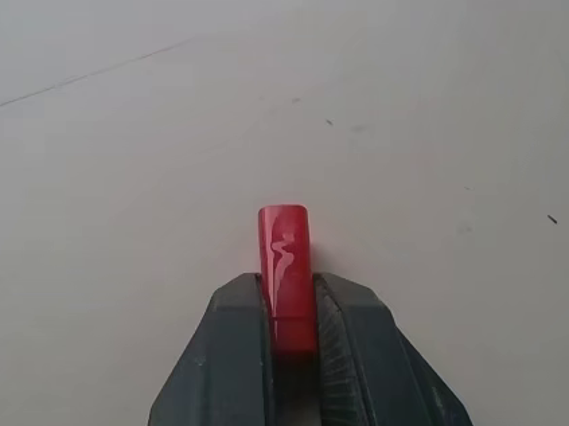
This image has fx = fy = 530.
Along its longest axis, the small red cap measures 3 cm.
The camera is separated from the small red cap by 10 cm.
